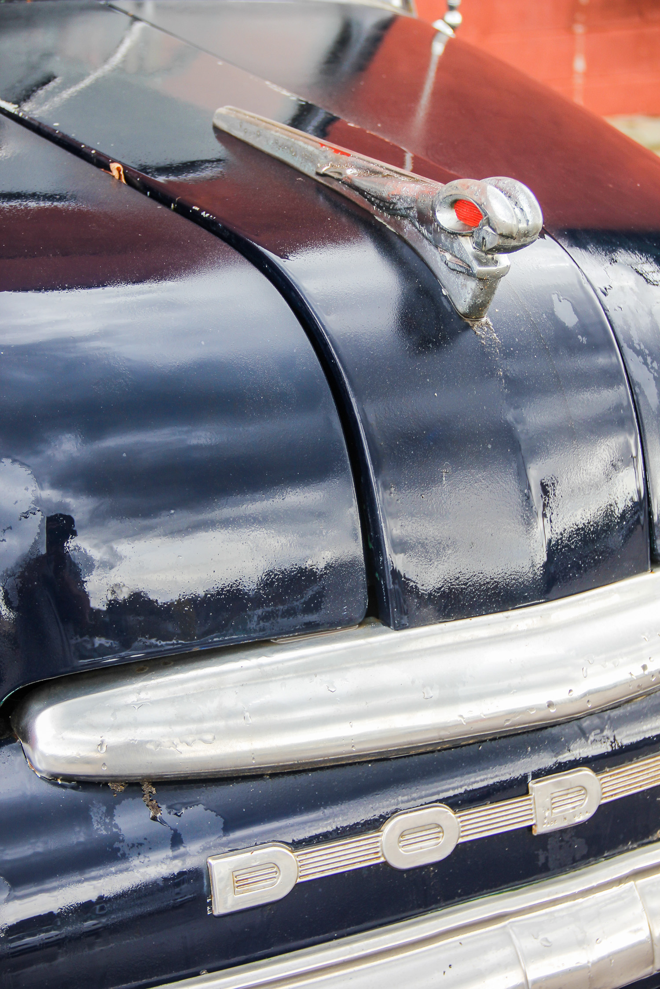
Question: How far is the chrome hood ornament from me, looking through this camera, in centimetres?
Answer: 93.1 centimeters.

